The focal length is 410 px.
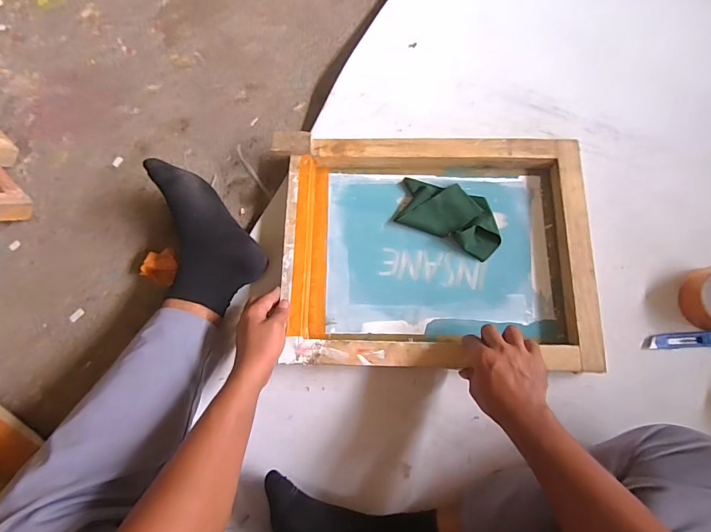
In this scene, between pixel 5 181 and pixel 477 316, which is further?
pixel 5 181

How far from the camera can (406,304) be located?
0.64 metres

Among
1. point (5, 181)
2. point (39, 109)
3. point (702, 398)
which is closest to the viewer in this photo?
point (702, 398)

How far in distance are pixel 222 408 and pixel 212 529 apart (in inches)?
4.80

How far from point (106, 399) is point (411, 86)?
0.68 meters

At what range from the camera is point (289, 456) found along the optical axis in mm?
605

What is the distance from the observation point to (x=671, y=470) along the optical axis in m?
0.42

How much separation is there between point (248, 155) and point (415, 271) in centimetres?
37.3

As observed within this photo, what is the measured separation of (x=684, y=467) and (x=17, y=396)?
0.91m

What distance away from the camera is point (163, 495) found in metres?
0.40

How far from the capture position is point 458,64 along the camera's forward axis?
0.76 metres

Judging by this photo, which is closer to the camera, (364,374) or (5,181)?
(364,374)

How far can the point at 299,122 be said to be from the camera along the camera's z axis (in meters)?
0.77

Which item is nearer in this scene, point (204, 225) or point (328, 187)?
point (204, 225)

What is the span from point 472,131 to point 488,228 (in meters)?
0.19

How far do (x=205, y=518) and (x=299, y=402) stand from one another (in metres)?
0.24

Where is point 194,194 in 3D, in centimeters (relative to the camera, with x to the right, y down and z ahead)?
(-24.5, -10.9, 63.6)

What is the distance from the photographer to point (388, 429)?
0.61 metres

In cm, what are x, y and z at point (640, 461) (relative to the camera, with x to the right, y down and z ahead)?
(31.7, 21.8, 44.1)

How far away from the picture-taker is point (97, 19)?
0.83 meters

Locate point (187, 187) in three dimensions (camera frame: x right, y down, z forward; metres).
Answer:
(-0.254, -0.120, 0.633)

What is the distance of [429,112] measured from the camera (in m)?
0.74

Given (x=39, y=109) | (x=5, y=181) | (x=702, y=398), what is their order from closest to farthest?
(x=702, y=398) → (x=5, y=181) → (x=39, y=109)
